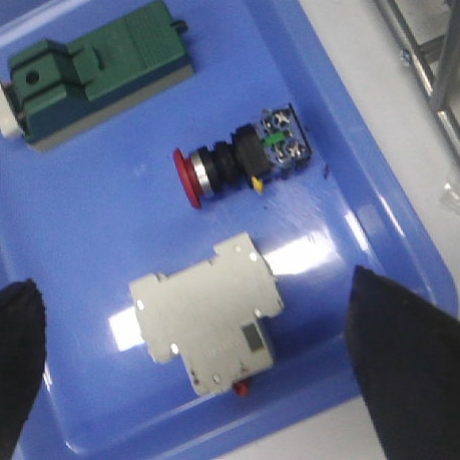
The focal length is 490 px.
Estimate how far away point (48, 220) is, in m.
0.327
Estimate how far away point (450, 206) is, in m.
0.286
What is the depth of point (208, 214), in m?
0.308
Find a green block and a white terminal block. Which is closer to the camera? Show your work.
Green block: pixel (70, 86), depth ≈ 29.4 cm
White terminal block: pixel (199, 314), depth ≈ 26.3 cm
Compare the depths: 26.3 < 29.4
Answer: white terminal block
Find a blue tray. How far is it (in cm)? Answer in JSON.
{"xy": [90, 214], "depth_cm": 32.3}
